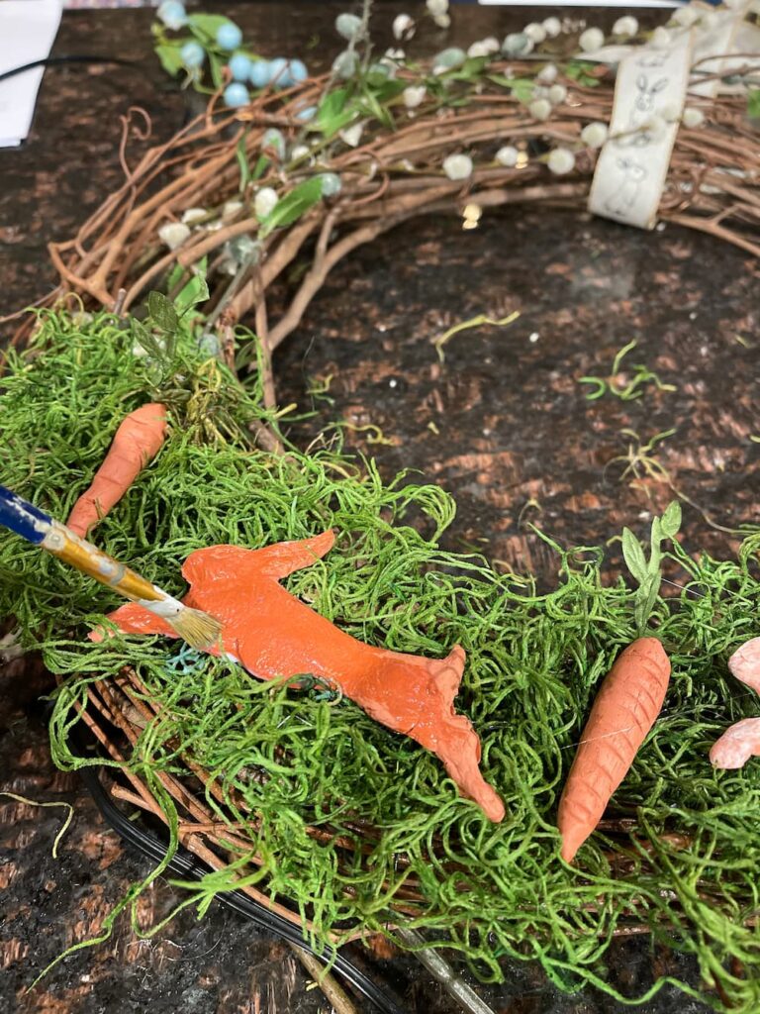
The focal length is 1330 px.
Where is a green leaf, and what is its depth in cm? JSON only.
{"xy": [293, 205], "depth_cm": 50.9}
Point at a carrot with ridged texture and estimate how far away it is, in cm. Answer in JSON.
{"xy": [613, 738], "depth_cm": 36.6}
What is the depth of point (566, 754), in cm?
37.7
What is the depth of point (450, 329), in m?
0.537
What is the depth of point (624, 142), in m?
0.542
